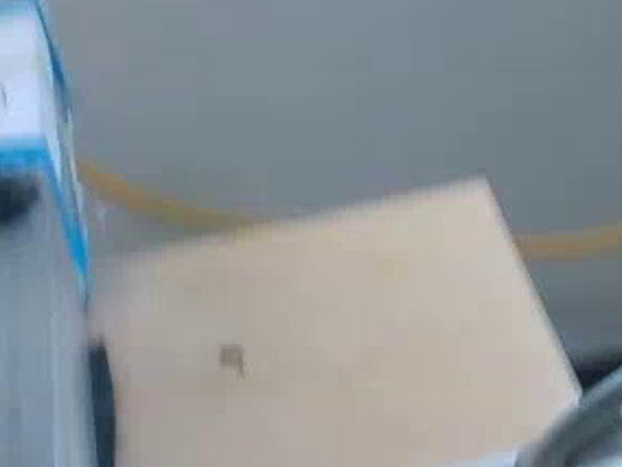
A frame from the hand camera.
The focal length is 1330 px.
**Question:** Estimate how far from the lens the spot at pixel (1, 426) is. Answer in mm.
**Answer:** 549 mm.

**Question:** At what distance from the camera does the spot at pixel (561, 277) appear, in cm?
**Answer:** 148.9 cm.

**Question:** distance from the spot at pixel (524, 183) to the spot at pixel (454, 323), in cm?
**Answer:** 75.6 cm.

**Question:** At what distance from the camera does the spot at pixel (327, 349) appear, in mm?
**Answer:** 672 mm.

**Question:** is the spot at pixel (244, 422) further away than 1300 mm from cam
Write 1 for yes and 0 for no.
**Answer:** 0

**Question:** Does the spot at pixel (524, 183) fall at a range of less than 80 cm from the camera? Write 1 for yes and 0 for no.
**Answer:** 0

